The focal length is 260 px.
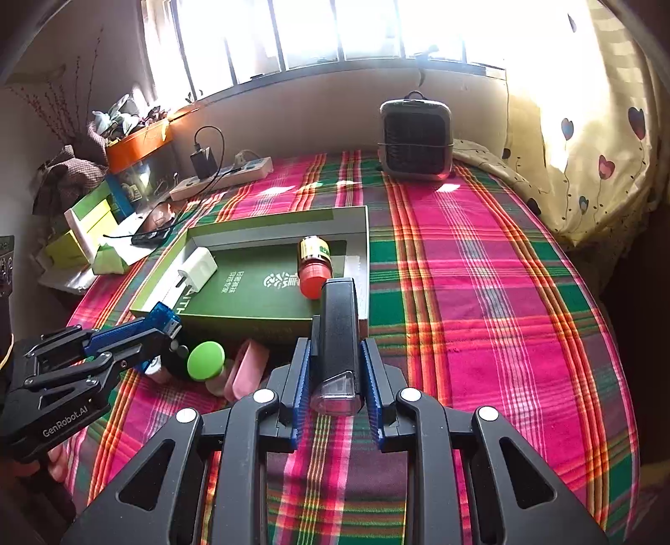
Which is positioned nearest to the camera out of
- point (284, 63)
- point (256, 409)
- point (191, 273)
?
point (256, 409)

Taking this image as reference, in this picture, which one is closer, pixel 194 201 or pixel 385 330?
pixel 385 330

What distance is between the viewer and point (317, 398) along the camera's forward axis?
0.310 feet

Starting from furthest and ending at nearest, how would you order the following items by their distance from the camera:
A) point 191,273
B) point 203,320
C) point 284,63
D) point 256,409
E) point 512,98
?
point 284,63 > point 512,98 > point 191,273 > point 203,320 > point 256,409

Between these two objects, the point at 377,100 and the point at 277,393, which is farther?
the point at 377,100

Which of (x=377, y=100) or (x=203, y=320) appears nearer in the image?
(x=203, y=320)

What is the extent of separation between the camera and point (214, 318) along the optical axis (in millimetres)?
186

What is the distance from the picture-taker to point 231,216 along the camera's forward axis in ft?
1.254

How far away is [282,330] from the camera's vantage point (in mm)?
186

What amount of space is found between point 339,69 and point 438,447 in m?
0.639

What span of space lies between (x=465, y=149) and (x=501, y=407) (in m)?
0.497

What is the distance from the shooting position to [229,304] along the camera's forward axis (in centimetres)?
24.2

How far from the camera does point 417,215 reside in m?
0.309

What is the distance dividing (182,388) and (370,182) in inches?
15.24

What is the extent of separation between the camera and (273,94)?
0.490m

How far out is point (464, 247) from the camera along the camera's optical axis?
25.4 centimetres

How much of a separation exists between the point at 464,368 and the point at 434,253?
13.2 centimetres

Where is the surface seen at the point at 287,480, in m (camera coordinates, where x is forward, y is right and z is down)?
(0.126, -0.029, 0.126)

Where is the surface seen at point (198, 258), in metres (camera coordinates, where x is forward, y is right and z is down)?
(0.254, -0.147, -0.026)

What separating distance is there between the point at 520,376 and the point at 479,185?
331mm

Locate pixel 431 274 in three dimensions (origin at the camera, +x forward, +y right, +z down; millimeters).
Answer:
(232, 93, -6)

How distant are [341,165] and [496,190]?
0.294m

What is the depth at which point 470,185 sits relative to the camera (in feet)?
1.180
